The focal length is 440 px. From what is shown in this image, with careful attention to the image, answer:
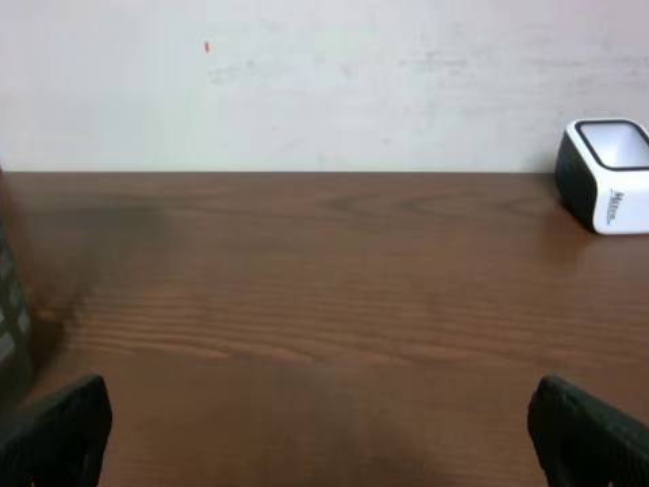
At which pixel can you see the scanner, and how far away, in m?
(619, 176), 0.431 m

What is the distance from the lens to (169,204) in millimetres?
542

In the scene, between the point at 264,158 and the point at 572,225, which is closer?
the point at 572,225

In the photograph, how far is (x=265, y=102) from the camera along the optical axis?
571mm

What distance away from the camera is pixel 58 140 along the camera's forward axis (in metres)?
0.618

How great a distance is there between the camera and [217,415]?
0.281m

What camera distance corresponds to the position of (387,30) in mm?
517

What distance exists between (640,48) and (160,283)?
1.941 ft

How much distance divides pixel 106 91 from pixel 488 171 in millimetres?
526

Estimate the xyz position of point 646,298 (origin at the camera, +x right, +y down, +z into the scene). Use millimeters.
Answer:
(272, 46, 371)

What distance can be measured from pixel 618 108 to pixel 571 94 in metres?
0.064

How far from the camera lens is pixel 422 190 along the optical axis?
556 millimetres

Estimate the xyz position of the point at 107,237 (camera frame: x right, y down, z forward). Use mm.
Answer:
(-239, -7, 478)

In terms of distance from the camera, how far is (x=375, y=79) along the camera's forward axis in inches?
21.53

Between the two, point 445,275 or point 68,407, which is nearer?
point 68,407

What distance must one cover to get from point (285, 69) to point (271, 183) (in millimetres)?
144

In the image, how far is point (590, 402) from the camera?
0.258ft
